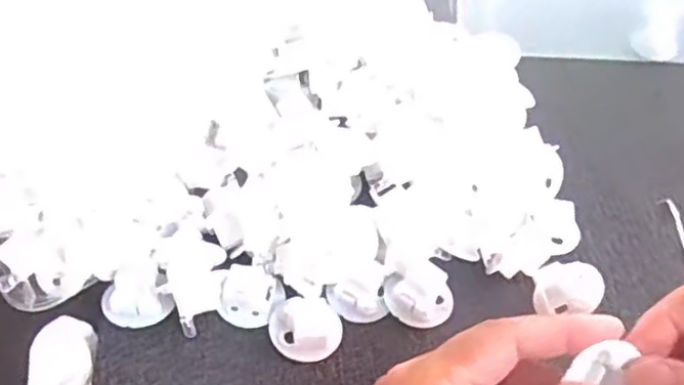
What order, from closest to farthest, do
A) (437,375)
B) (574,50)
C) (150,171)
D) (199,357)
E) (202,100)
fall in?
(437,375) → (199,357) → (150,171) → (202,100) → (574,50)

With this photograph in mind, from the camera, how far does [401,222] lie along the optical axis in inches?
13.21

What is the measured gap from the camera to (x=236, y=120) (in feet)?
1.247

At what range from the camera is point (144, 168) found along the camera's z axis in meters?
0.353

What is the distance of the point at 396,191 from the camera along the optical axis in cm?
34.5

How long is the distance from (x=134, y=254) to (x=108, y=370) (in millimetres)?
54

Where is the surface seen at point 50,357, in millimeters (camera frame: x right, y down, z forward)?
(-125, 71, 298)

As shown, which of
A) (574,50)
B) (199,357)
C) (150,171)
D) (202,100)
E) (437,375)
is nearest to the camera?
(437,375)

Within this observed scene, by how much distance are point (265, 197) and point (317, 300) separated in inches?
2.28

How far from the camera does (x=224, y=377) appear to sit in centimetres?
30.3

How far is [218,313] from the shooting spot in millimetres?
318

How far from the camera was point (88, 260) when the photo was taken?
0.312 metres

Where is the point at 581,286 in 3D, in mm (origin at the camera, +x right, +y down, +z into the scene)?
(113, 44, 327)

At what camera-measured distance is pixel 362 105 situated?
0.385m

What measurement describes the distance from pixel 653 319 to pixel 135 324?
0.703 ft

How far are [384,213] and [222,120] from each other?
10.8 cm

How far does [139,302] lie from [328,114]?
0.144m

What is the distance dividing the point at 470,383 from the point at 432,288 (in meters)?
0.092

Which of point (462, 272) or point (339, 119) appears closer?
point (462, 272)

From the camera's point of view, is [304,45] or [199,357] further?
[304,45]

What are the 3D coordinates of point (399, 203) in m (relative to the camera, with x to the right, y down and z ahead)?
(0.028, 0.005, 0.341)

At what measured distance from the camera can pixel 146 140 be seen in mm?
364

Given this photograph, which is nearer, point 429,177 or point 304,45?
point 429,177
